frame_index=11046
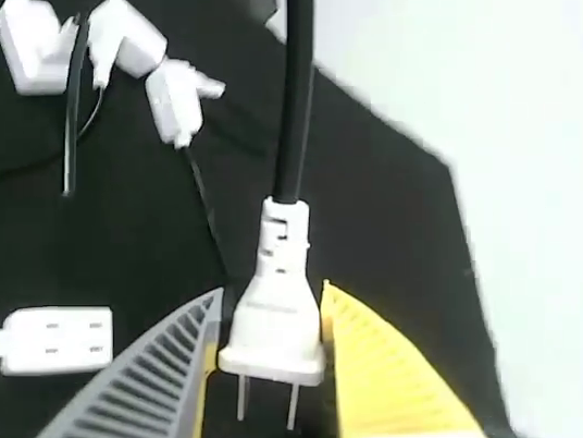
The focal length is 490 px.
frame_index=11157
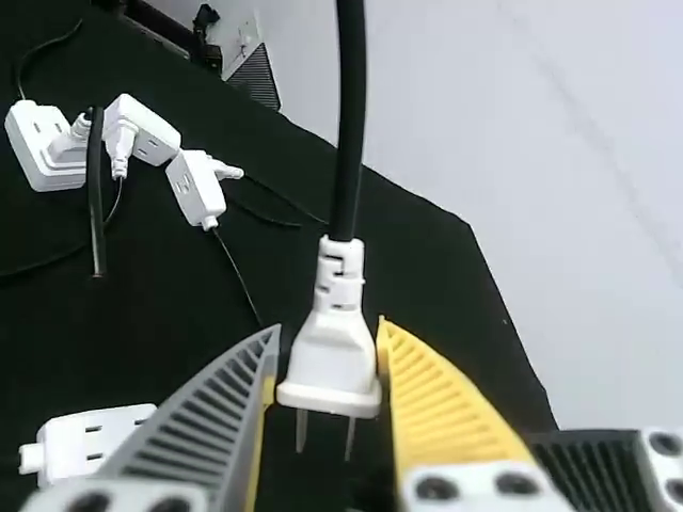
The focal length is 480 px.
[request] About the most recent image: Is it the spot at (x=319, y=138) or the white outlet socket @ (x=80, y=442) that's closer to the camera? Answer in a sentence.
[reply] That would be the white outlet socket @ (x=80, y=442).
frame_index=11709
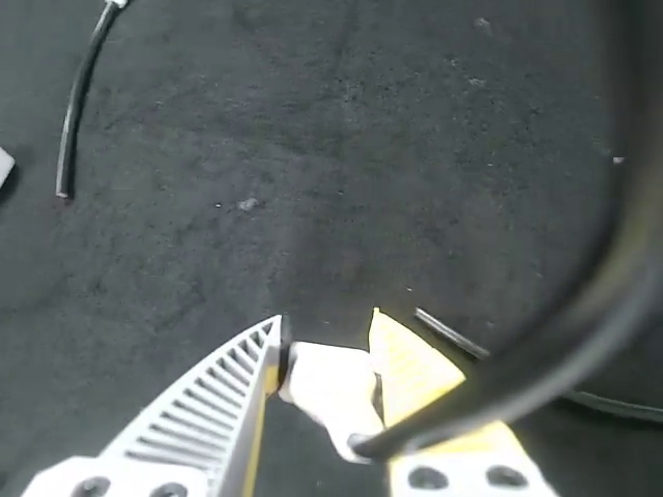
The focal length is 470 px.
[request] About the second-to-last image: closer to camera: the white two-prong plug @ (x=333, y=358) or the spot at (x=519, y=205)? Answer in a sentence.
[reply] The white two-prong plug @ (x=333, y=358) is nearer the lens.
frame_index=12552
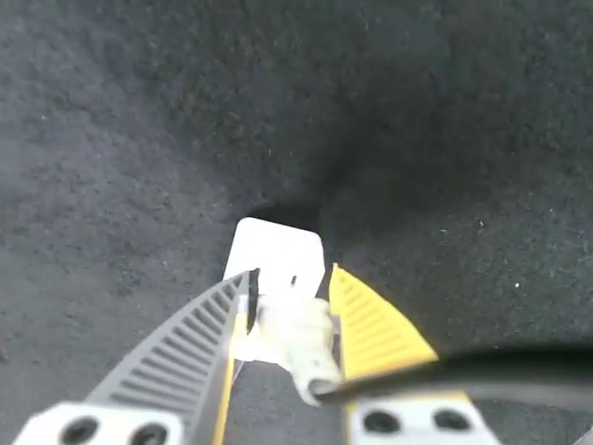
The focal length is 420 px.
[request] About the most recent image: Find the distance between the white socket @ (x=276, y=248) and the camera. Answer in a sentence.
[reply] The white socket @ (x=276, y=248) sits about 13.3 centimetres away.
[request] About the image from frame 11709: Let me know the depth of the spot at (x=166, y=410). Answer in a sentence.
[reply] Its depth is about 8.8 centimetres.
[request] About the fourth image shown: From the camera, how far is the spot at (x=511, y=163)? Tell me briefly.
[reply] About 13.5 centimetres from the camera.
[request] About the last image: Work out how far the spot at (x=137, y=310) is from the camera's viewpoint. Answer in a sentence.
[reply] It's roughly 16.1 centimetres from the lens.
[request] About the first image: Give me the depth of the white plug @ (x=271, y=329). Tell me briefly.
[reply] Approximately 11.2 centimetres.
